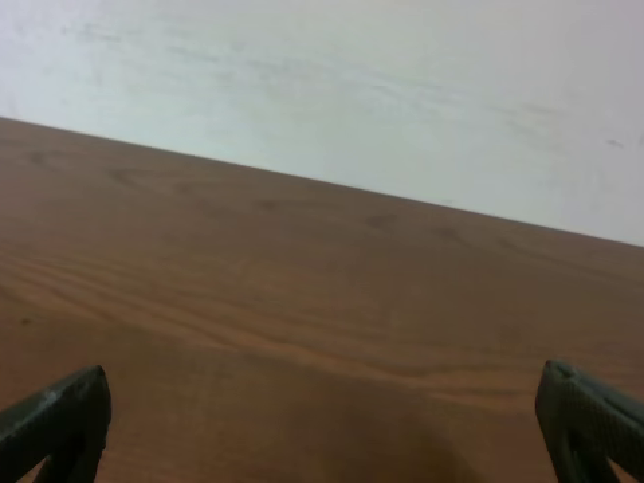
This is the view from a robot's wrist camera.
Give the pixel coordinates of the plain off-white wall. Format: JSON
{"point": [431, 94]}
